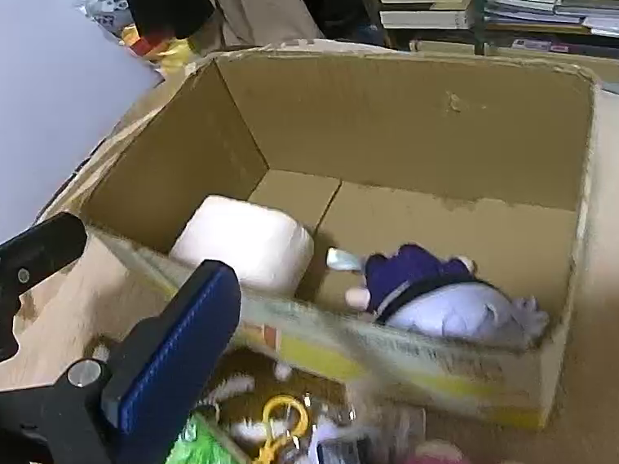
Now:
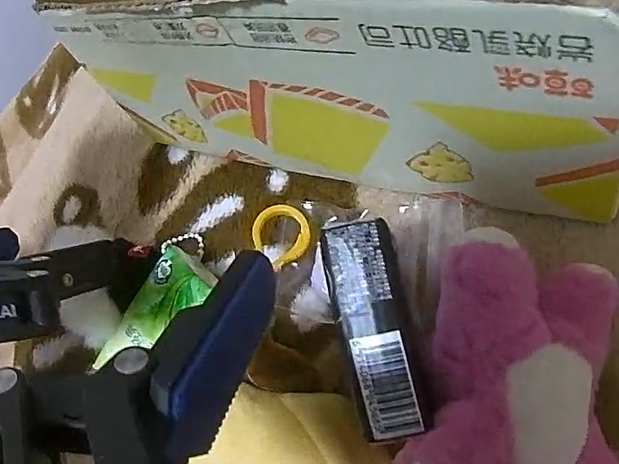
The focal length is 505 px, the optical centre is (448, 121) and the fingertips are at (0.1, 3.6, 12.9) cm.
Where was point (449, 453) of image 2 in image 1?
out of view
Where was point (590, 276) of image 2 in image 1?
out of view
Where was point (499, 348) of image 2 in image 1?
out of view
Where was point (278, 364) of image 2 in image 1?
out of view
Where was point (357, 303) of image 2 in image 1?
out of view
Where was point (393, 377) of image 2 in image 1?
out of view
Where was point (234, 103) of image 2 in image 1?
[250, 327]
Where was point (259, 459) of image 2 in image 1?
out of view
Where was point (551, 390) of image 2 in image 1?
out of view
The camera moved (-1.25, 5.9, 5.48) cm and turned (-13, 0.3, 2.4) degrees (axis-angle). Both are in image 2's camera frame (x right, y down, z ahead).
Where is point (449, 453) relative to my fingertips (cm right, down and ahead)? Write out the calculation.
Same point in image 1: out of view, so can't triangulate
Depth ≈ 10.9 cm
Right of the camera ≈ 0.0 cm
Down from the camera ≈ 8.5 cm
From the fingertips = (right, down, depth) - fingertips = (0.0, 8.5, 10.9) - (0.1, 3.6, 12.9) = (-0.1, 4.9, -2.0) cm
Between the fingers? no
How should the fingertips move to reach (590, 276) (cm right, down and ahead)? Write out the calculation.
Same point in image 1: out of view, so can't triangulate
Depth ≈ 16.0 cm
Right of the camera ≈ 4.8 cm
Down from the camera ≈ 5.2 cm
From the fingertips = (right, down, depth) - fingertips = (4.8, 5.2, 16.0) - (0.1, 3.6, 12.9) = (4.7, 1.6, 3.1) cm
Between the fingers? no
